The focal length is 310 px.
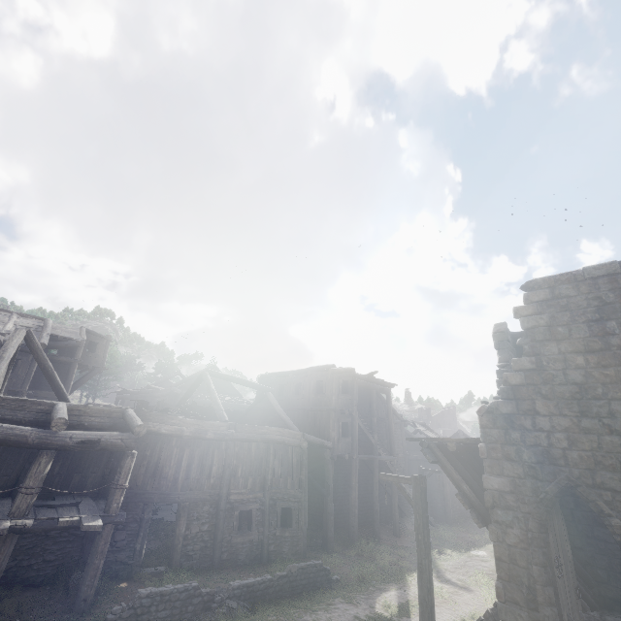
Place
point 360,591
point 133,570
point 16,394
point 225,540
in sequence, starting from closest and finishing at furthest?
point 133,570, point 360,591, point 225,540, point 16,394

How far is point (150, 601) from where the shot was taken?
8758 mm

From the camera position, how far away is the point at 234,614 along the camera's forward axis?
367 inches

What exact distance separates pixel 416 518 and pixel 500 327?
9.03 metres

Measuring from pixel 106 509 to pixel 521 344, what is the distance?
13.9 meters

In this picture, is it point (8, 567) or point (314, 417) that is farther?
point (314, 417)

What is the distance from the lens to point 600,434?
7789 mm

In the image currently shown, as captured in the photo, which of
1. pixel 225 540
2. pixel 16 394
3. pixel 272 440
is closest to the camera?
pixel 225 540

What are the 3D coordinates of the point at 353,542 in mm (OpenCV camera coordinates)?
(2616, 14080, 18812)

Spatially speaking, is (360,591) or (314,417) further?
(314,417)

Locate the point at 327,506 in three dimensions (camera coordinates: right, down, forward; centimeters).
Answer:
(98, 1129, 1784)

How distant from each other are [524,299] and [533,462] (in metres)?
4.73

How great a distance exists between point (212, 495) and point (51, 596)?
5.65 m

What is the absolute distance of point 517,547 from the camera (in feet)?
26.7

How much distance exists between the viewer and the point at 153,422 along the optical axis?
13164 mm

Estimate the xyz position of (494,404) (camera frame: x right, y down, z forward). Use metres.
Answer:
(5.59, 2.85, 9.44)

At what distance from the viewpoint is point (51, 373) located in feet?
51.8

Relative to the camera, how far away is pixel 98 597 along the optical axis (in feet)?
31.0

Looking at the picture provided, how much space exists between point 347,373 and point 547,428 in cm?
1481

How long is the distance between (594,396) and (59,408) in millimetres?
16097

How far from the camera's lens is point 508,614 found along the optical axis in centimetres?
785

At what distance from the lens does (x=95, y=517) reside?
927cm

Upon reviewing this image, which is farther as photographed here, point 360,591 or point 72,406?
point 360,591
